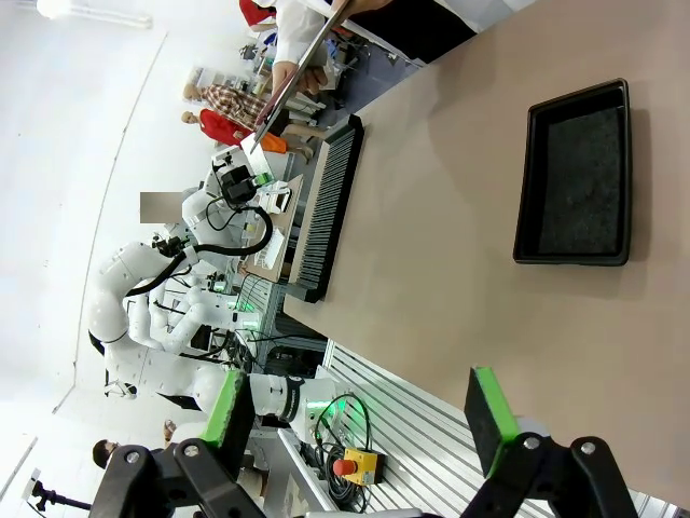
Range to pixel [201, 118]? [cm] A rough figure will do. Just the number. 410
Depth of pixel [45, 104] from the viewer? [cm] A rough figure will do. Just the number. 382
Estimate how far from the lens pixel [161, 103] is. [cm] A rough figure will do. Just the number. 464
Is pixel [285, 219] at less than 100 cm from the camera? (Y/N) N
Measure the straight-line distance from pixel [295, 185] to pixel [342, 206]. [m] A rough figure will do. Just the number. 1.27
